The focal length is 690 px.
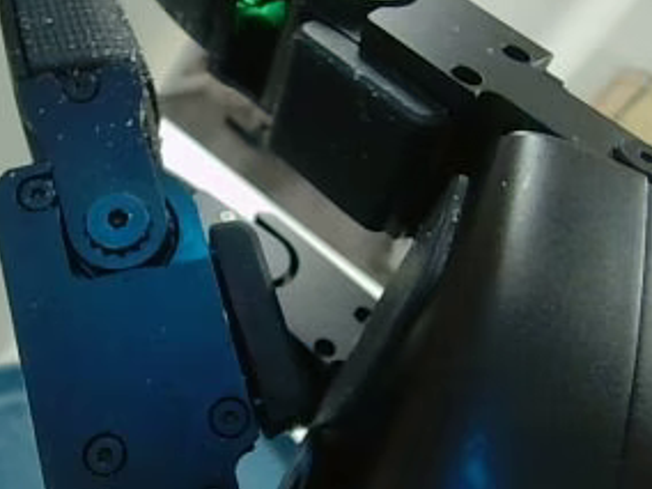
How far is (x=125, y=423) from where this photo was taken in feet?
0.230

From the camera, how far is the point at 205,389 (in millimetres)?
72

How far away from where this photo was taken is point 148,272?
0.073 m

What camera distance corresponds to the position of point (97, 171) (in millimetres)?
75

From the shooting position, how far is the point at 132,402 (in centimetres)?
7.1

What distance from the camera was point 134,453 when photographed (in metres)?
0.070

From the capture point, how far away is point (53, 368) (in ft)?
0.231

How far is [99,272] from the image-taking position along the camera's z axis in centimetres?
7.3
